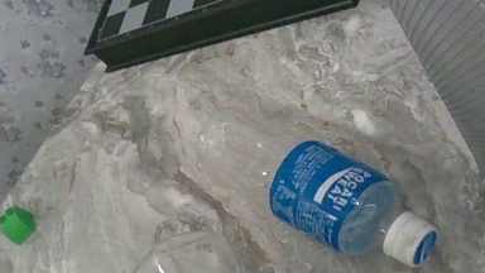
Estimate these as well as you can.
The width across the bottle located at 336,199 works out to 6.1 cm.
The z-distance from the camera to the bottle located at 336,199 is 32.6 cm.
